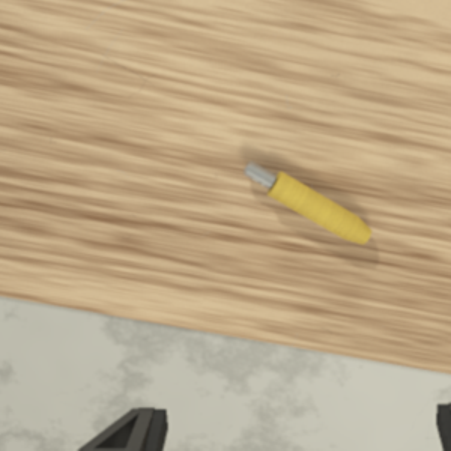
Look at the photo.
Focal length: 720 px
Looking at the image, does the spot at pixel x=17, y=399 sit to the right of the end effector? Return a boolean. False
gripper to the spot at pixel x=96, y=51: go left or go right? Left
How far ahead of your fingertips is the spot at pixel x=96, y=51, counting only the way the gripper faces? 11.4 centimetres
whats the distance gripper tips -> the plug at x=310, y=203 10.4 centimetres
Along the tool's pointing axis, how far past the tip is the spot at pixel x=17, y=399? 12.2 centimetres
